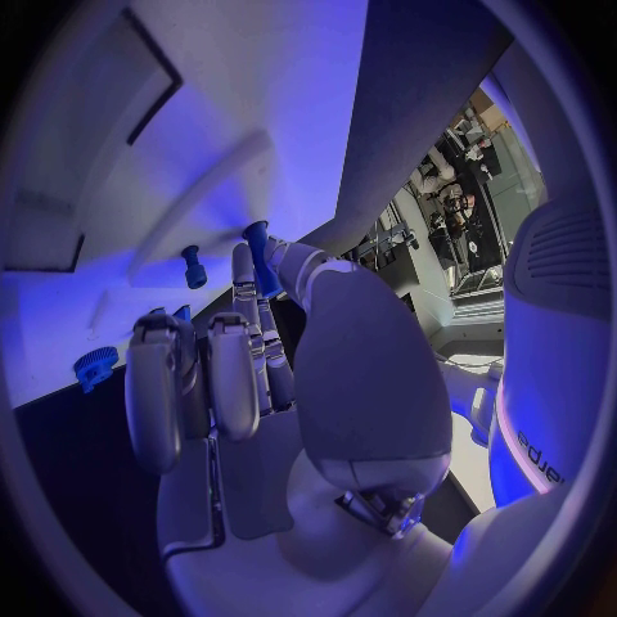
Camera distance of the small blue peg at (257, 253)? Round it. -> 12 cm
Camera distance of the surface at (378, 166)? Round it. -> 15 cm
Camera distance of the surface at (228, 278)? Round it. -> 19 cm
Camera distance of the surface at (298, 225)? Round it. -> 18 cm
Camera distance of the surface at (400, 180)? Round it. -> 22 cm
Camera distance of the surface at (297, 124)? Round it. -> 7 cm
